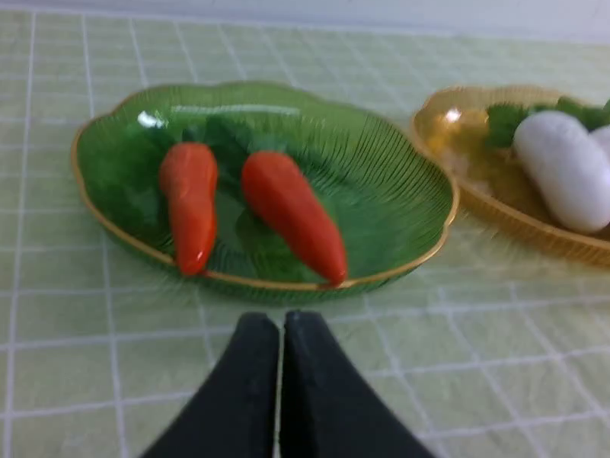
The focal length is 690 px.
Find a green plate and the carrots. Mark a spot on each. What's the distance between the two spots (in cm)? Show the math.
Green plate: at (388, 192), depth ≈ 49.2 cm
Carrots: at (190, 206), depth ≈ 37.3 cm
Gap in the image plane ≈ 12.9 cm
Depth gap = 49.2 - 37.3 = 11.9 cm
Total distance = sqrt(gap in the image plane^2 + depth gap^2) = sqrt(12.9^2 + 11.9^2) = 17.6 cm
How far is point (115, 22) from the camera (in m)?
0.730
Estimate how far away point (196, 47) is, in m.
0.704
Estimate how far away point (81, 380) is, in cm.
32.7
